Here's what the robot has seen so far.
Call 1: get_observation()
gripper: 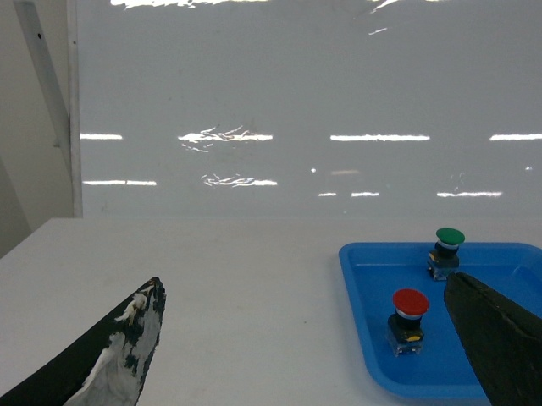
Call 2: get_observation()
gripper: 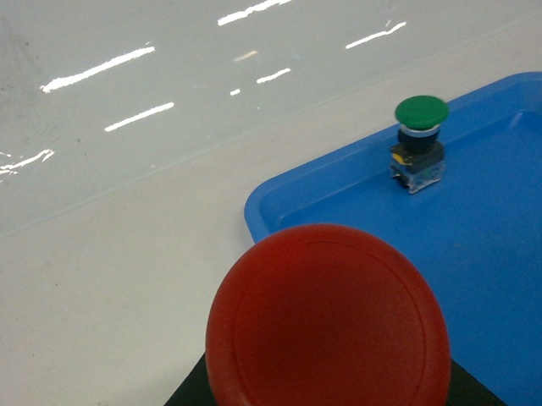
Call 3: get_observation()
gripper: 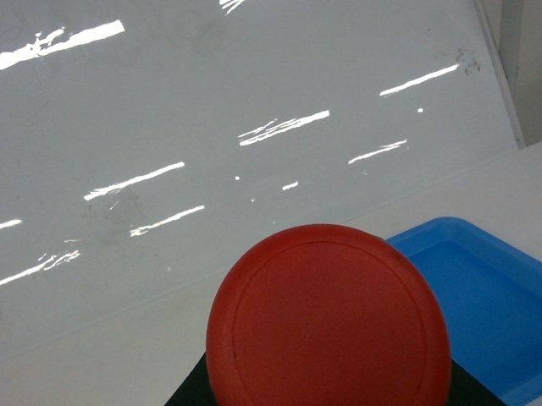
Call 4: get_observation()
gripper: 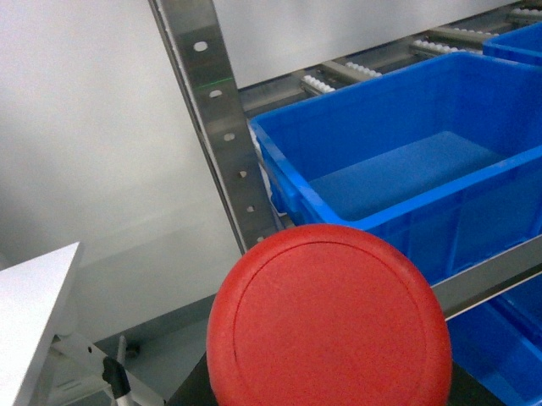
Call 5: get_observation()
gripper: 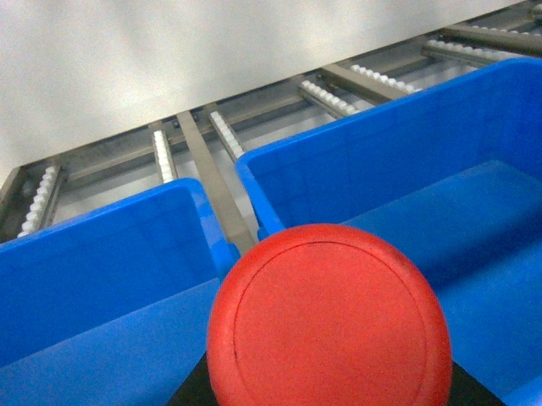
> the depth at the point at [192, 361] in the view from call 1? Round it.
Measured from the camera, the point at [192, 361] in the view from call 1 is 0.40 m away.
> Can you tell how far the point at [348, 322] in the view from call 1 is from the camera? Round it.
The distance between the lens and the point at [348, 322] in the view from call 1 is 0.45 m.
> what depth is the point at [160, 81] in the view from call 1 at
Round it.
From where the picture was taken, the point at [160, 81] in the view from call 1 is about 0.67 m away.
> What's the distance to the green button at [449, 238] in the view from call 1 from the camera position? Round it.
Looking through the camera, the green button at [449, 238] in the view from call 1 is about 0.48 m away.
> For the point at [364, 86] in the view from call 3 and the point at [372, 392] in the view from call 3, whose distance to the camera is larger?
Comparing the point at [372, 392] in the view from call 3 and the point at [364, 86] in the view from call 3, the more distant object is the point at [364, 86] in the view from call 3.
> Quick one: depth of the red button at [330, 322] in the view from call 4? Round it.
From where the picture was taken, the red button at [330, 322] in the view from call 4 is about 0.07 m away.
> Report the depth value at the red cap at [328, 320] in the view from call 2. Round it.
The depth of the red cap at [328, 320] in the view from call 2 is 0.06 m.
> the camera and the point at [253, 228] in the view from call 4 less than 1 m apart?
yes
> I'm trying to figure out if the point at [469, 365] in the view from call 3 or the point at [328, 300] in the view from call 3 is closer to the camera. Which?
In the depth comparison of the point at [469, 365] in the view from call 3 and the point at [328, 300] in the view from call 3, the closer one is the point at [328, 300] in the view from call 3.
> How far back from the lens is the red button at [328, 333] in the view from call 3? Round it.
The z-distance from the camera to the red button at [328, 333] in the view from call 3 is 0.07 m.
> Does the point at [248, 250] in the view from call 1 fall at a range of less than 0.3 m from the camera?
no
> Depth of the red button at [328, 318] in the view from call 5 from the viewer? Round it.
The distance between the lens and the red button at [328, 318] in the view from call 5 is 0.07 m.
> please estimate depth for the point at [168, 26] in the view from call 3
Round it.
From the lens, the point at [168, 26] in the view from call 3 is about 0.58 m away.
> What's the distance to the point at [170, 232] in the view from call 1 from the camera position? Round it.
The distance from the camera to the point at [170, 232] in the view from call 1 is 0.65 m.
